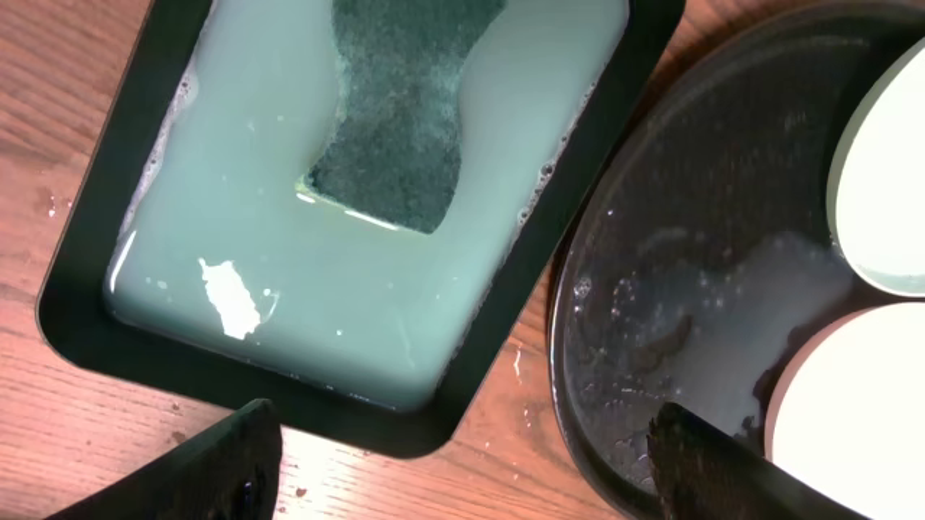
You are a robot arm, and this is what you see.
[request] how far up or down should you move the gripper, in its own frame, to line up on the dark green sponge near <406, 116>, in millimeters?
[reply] Move 35mm up.
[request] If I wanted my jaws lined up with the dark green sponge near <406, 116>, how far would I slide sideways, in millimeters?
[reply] About 28mm to the left, I think.
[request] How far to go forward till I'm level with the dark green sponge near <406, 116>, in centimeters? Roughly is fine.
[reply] 16cm.
